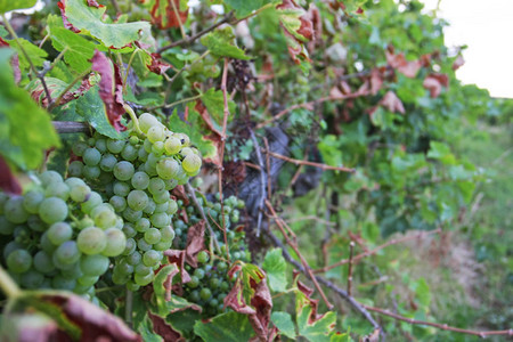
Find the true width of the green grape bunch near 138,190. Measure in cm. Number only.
10.0
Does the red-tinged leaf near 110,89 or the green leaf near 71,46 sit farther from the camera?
green leaf
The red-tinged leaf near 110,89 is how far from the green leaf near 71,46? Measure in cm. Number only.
10.5
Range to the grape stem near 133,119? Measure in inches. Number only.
14.1
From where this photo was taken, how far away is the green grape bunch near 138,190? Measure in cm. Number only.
34.4
